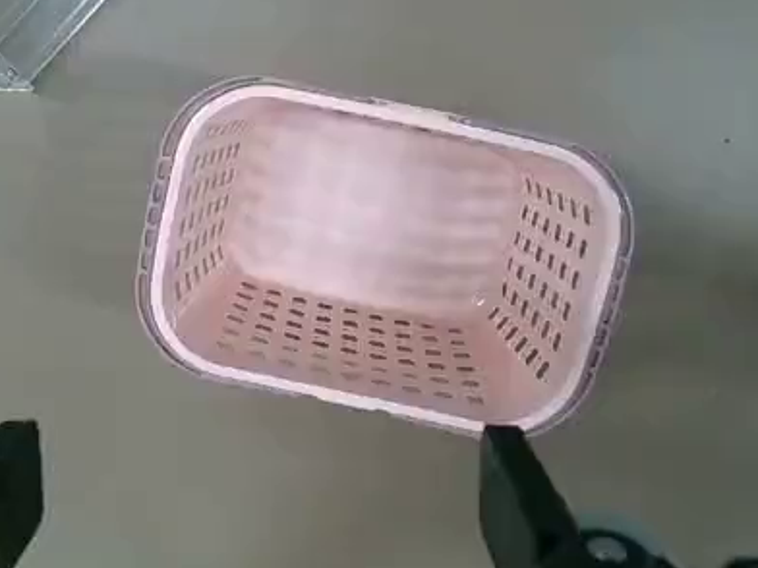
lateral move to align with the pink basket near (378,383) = right: 2 in
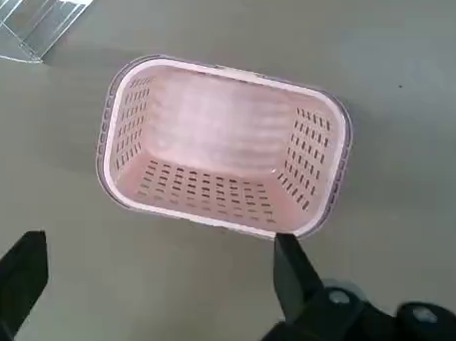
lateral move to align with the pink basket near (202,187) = right: 1 in
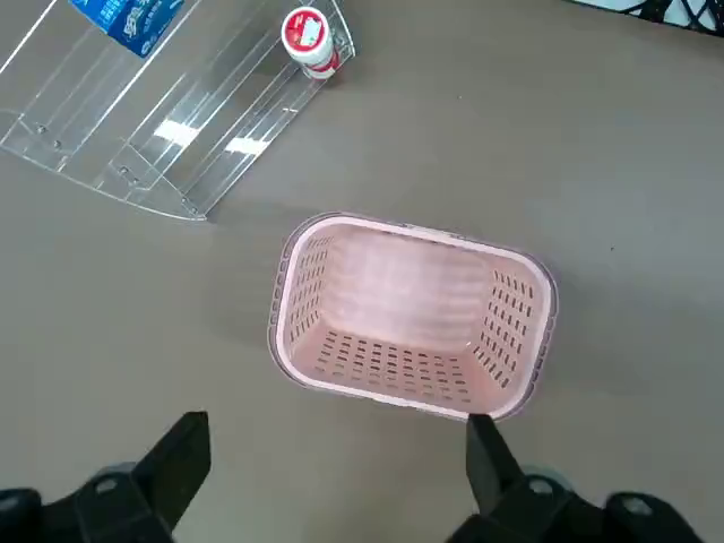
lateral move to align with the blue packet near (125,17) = left: 8 in
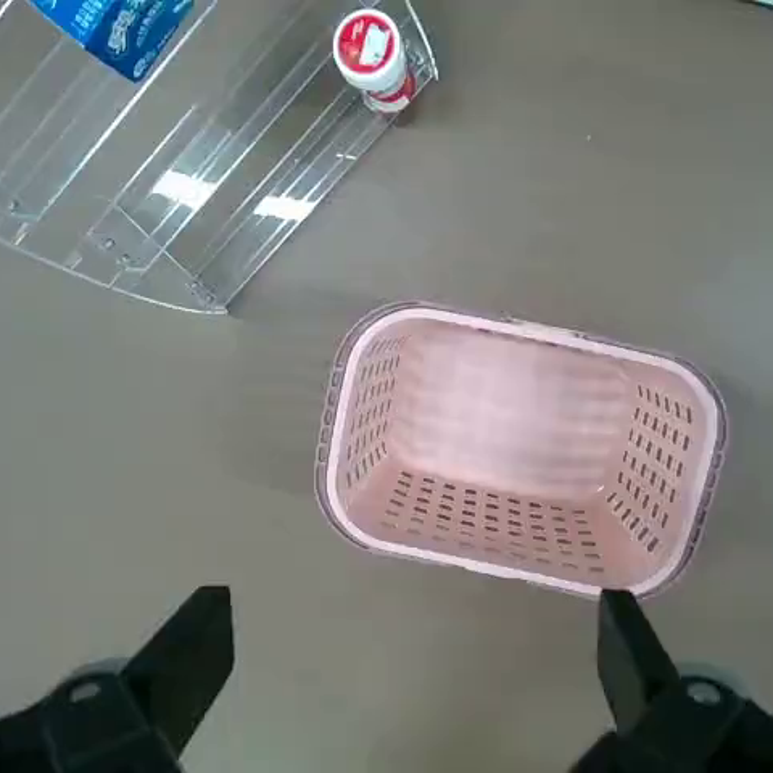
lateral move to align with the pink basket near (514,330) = right: 2 in
